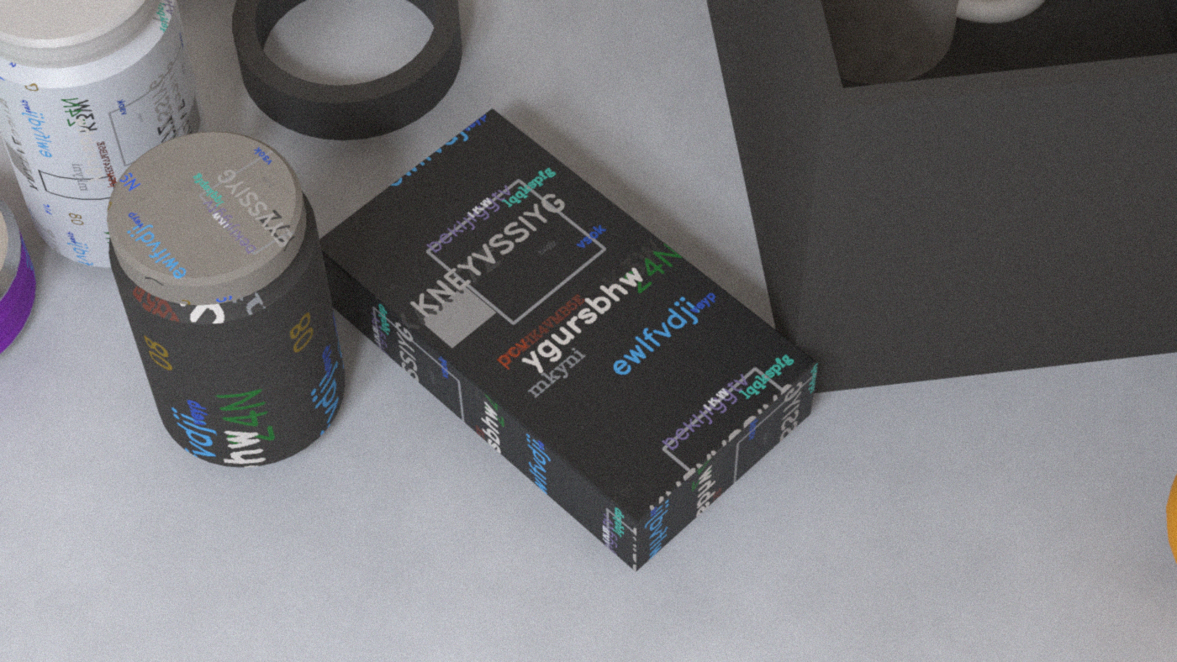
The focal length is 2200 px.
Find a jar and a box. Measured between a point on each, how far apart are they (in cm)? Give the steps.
Jar: at (227, 297), depth: about 73.4 cm
Box: at (567, 335), depth: about 81.2 cm
Difference across the image: about 11.3 cm
Depth difference = 81.2 - 73.4 = 7.8 cm
Straight-line distance = sqrt(difference across the image^2 + depth difference^2) = sqrt(11.3^2 + 7.8^2) = 13.7 cm
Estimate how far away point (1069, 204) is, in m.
0.759
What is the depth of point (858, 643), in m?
0.781
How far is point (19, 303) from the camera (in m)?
0.848
